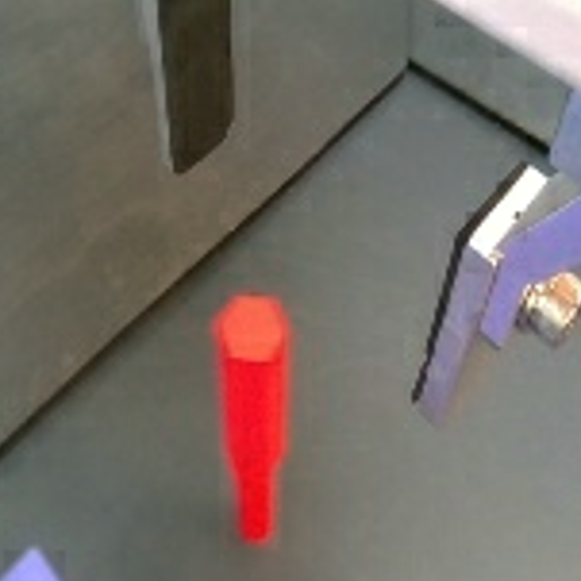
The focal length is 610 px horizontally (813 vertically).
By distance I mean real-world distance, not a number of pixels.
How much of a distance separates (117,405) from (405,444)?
0.141m

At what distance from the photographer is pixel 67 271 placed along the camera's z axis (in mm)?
292

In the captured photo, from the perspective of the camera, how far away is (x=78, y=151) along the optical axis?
29.9 cm

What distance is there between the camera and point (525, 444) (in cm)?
28.9

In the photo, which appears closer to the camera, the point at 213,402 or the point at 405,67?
the point at 213,402

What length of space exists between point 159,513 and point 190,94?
17.4 cm

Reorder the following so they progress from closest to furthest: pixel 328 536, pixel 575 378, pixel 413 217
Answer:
pixel 328 536, pixel 575 378, pixel 413 217

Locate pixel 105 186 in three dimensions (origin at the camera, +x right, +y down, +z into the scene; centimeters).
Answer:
(-9.3, -3.9, 30.6)

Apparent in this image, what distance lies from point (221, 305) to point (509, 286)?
0.232 m

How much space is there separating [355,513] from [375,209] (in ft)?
0.515

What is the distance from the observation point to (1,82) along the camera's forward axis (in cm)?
28.0

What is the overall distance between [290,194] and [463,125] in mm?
132

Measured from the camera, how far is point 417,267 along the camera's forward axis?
0.349m

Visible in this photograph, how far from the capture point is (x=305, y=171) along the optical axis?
391mm

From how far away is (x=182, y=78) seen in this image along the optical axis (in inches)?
5.03

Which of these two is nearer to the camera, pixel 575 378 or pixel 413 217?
pixel 575 378

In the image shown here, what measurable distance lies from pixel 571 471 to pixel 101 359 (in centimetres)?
23.4

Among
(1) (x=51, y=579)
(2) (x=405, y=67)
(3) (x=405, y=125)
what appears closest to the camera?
(1) (x=51, y=579)

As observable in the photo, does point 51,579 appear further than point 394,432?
No

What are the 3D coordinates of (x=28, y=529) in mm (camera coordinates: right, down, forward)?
(-116, 79, 256)

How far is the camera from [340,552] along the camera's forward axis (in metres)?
0.256

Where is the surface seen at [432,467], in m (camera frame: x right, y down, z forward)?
(0.067, 0.062, 0.280)

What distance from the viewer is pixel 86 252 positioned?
0.298m
